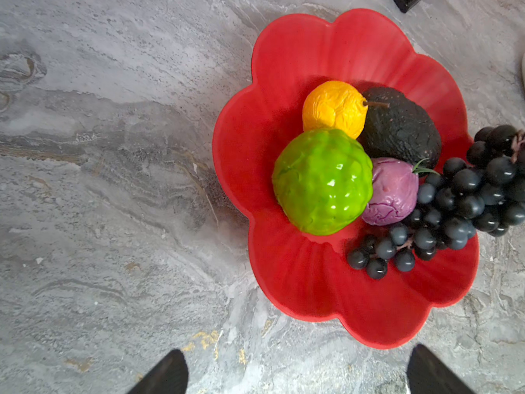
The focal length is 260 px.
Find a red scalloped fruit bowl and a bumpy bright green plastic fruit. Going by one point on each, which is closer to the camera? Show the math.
Red scalloped fruit bowl: pixel (308, 51), depth ≈ 21.1 cm
Bumpy bright green plastic fruit: pixel (321, 178), depth ≈ 17.1 cm
Comparison: 17.1 < 21.1
Closer to the camera: bumpy bright green plastic fruit
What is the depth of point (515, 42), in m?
0.397
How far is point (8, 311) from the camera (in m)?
0.158
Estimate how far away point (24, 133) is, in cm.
17.0
